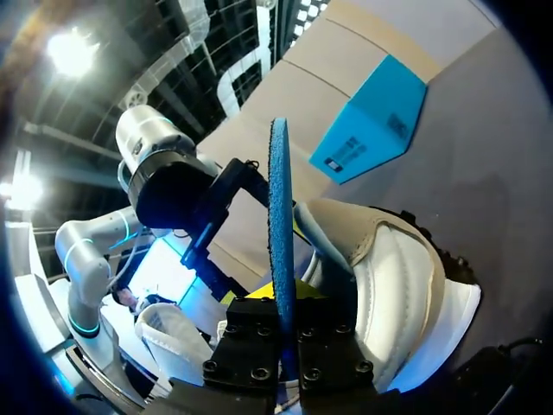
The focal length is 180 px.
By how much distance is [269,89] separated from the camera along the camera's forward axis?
64.57 inches

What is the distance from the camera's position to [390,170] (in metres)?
0.303

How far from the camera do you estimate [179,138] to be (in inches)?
7.17

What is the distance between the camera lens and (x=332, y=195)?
628 mm

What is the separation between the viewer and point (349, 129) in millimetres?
330

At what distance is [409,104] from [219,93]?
236.27 inches

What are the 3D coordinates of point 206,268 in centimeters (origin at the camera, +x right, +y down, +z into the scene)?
(-9.0, 6.0, 17.6)

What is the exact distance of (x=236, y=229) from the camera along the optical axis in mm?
1750

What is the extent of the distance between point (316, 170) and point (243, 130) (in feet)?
2.812

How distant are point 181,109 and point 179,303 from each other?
5214 mm

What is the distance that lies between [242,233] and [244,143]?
88.8 cm

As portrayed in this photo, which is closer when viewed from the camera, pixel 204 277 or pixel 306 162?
pixel 204 277

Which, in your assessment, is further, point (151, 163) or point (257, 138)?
point (257, 138)

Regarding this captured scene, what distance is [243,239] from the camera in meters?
1.780

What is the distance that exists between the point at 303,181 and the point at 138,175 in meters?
1.662

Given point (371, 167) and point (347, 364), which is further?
point (371, 167)

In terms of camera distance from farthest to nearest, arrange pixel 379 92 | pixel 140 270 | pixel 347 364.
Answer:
pixel 140 270
pixel 379 92
pixel 347 364

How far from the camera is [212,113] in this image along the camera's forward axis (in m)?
4.942

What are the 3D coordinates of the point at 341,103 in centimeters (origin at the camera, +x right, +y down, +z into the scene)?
(55.6, -115.1, 161.1)

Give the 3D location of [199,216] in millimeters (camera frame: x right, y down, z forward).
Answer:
(-87, 4, 162)

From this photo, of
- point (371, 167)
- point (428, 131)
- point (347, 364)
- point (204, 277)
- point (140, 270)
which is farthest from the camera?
point (140, 270)

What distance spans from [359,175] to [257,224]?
1.338 m

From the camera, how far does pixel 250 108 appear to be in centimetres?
171.7
